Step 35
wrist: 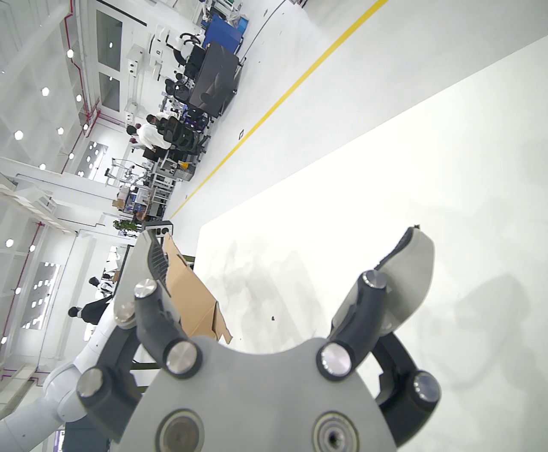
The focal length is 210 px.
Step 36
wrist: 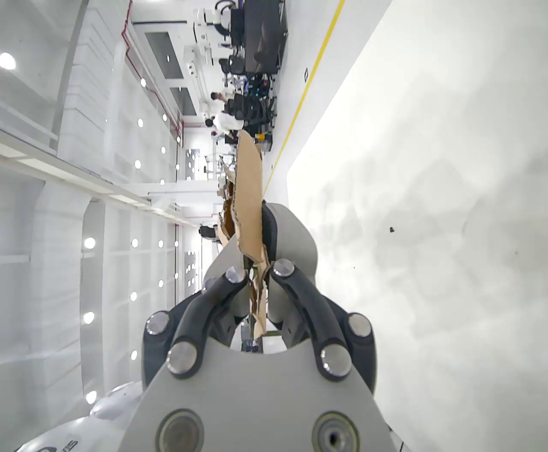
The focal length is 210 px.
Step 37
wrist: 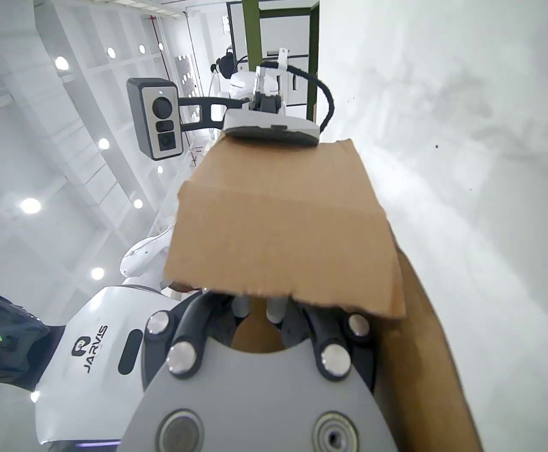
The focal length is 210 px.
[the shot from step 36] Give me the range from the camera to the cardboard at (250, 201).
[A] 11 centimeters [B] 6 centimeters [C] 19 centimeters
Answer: [A]
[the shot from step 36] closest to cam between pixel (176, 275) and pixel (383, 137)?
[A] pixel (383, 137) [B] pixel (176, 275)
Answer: [A]
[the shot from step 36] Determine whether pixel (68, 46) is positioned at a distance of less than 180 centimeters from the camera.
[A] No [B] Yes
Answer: [A]
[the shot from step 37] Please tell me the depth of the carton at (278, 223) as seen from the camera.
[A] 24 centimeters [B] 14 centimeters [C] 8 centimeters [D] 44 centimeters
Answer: [C]
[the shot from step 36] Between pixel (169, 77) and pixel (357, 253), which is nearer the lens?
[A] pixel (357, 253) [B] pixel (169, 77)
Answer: [A]
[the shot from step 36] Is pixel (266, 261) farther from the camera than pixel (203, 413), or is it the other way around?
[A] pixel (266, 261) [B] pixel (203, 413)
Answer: [A]
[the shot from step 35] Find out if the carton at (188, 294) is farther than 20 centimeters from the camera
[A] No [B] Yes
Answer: [B]
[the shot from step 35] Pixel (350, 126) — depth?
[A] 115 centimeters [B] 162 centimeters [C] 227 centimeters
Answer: [A]
